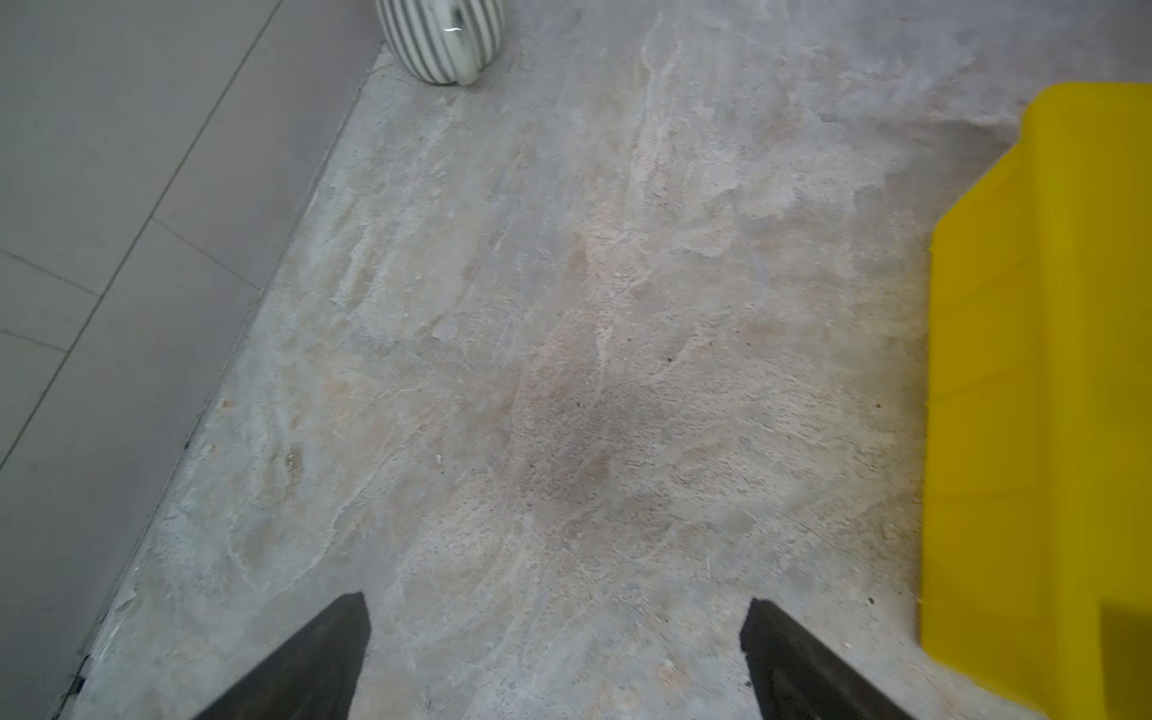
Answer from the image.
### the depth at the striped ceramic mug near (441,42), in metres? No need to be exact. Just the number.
0.29

